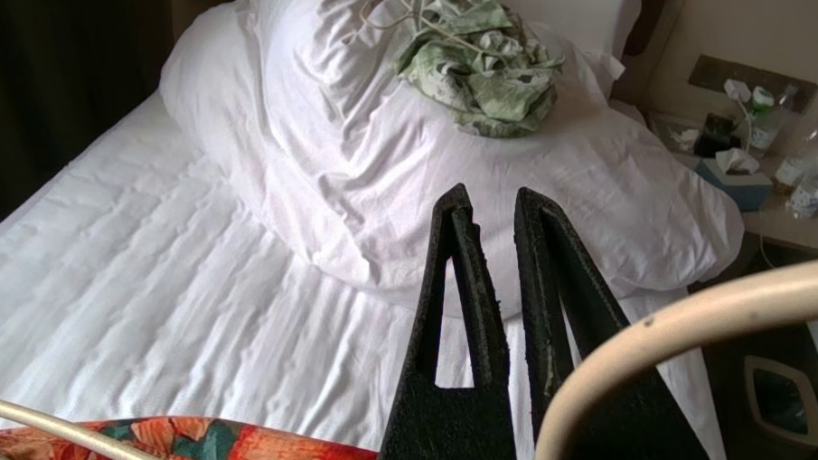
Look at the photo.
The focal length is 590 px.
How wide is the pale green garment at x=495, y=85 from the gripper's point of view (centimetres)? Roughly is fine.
28
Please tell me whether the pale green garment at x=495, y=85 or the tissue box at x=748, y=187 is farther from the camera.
tissue box
